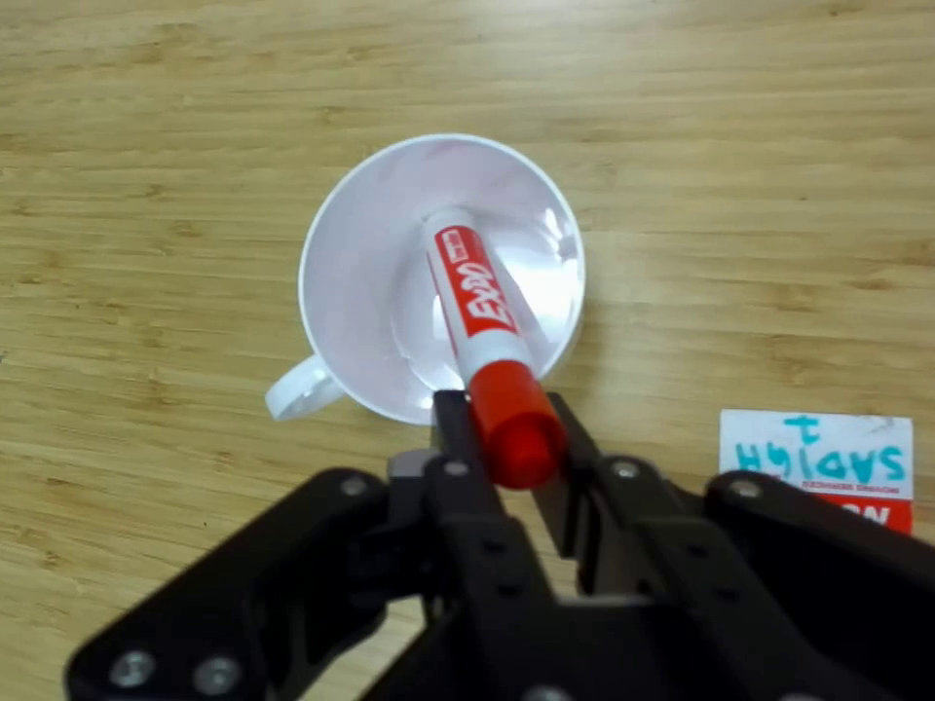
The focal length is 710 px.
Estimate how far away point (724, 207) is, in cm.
23.7
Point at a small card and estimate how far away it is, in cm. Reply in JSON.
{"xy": [817, 454], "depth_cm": 22.4}
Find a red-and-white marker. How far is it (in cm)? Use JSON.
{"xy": [476, 296], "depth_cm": 18.6}
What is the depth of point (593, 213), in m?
0.251
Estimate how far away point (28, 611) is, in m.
0.320
